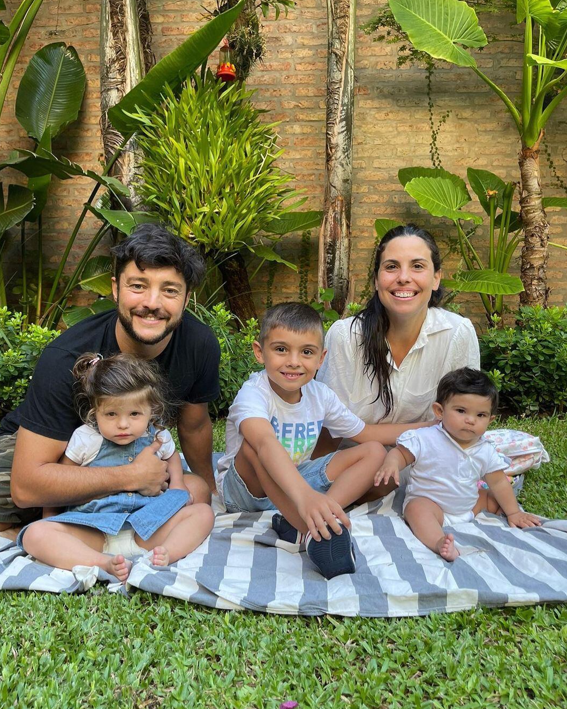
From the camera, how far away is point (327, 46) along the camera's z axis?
5.37 metres

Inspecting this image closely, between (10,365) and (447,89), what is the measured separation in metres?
4.68

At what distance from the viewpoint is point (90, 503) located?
2.09 m

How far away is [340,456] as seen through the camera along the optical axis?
243 centimetres

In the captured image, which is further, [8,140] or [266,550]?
[8,140]

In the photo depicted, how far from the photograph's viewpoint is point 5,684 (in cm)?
137

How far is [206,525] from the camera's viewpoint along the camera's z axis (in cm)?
221

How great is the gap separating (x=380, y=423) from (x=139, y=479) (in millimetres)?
1159

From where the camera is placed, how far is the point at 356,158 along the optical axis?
19.6 ft

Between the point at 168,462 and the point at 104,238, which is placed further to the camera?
the point at 104,238

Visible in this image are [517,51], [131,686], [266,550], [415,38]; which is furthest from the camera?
[517,51]

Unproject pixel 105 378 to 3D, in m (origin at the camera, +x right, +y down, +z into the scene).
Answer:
(-0.61, 0.08, 2.06)

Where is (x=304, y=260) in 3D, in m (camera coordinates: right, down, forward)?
(0.20, -0.93, 5.96)

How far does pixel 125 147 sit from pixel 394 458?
12.5ft

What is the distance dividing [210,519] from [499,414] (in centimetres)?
328

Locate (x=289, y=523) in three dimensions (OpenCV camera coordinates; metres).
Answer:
(0.02, 0.61, 2.18)

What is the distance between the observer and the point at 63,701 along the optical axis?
4.34 feet

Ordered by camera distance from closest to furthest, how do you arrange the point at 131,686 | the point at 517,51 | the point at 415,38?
the point at 131,686 < the point at 415,38 < the point at 517,51

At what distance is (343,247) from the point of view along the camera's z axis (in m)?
5.31

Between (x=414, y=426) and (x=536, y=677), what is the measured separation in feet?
4.33

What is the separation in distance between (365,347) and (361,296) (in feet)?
11.0

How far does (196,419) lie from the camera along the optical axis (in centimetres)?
255

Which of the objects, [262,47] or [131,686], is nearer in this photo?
[131,686]
